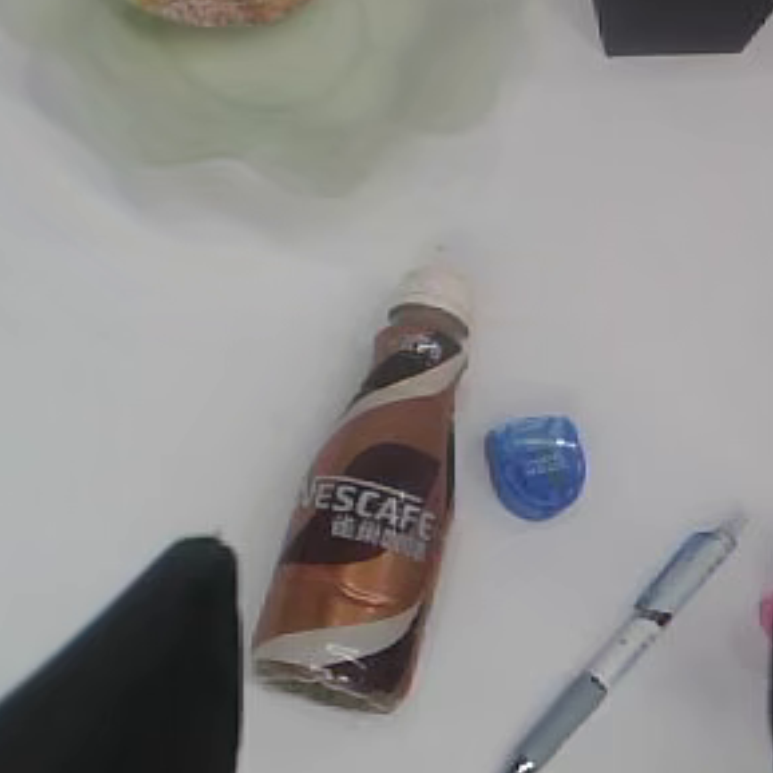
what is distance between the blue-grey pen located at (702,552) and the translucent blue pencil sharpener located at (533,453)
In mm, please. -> 82 millimeters
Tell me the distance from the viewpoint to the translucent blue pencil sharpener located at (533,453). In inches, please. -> 20.4 inches
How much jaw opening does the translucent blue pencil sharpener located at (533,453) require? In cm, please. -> 3.7 centimeters
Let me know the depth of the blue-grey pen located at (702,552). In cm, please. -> 53.3 centimeters
